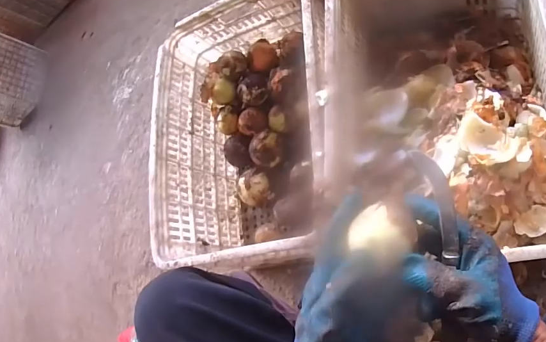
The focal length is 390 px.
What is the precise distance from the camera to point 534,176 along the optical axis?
457 mm

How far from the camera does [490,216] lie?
1.453 feet

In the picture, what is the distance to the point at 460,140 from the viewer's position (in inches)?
19.26

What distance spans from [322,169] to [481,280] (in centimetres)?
31.3

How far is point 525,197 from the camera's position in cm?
44.4

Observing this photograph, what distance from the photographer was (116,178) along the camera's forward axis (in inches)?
46.97

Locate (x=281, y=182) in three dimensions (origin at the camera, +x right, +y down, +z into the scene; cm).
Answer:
(1.8, 2.6, 88.6)

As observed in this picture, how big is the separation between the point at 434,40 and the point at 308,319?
0.595 metres

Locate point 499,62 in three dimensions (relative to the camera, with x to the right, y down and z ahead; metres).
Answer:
(0.374, -0.209, 0.589)

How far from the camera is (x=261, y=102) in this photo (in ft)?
2.850

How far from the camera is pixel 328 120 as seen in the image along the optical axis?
0.562 meters

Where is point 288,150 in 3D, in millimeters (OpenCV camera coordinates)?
(34, -45, 886)

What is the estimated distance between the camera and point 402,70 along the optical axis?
0.688m

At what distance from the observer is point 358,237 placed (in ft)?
0.992
